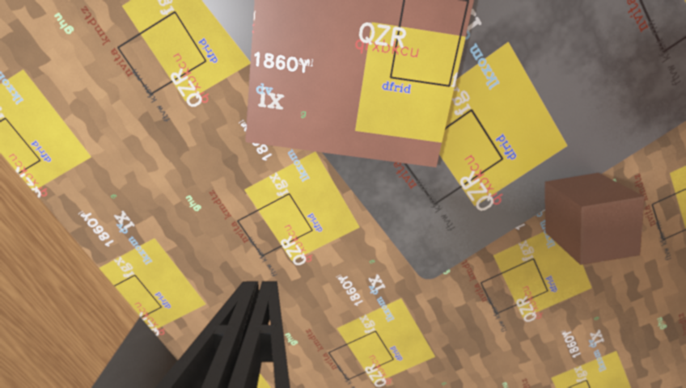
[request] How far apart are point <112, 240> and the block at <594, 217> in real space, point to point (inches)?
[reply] Roughly 14.7 in.
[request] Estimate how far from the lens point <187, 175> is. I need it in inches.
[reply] Around 13.5 in.
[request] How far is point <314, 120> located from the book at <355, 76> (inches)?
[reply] Approximately 1.7 in.
